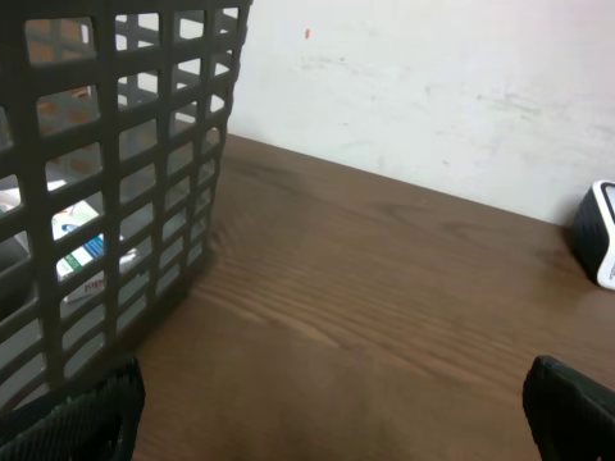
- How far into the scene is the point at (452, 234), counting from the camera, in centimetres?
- It's 48.6 cm away.
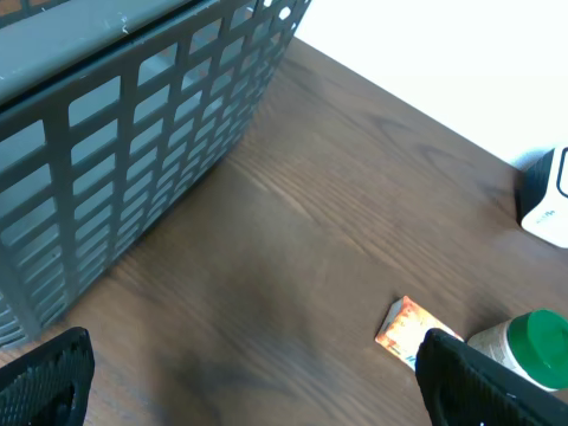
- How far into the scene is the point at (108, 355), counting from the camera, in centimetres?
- It's 29.5 cm away.
